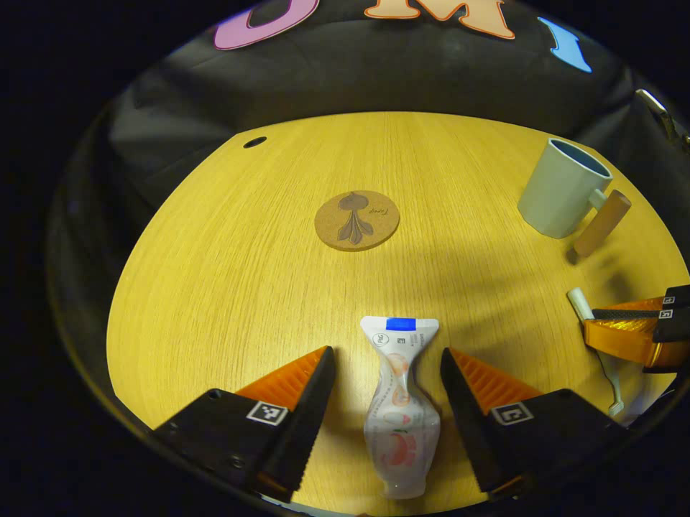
Distance of the spot at pixel column 451, row 289 from the lens?
Answer: 6.2 inches
Distance of the spot at pixel column 262, row 105 from the lens?
Answer: 16.6 inches
Distance of the spot at pixel column 486, row 156 from the lens?
Answer: 10.7 inches
Distance of the spot at pixel column 209, row 295 from the lens?
Answer: 7.5 inches
Distance of the spot at pixel column 205, row 227 from the lens?
Answer: 9.8 inches
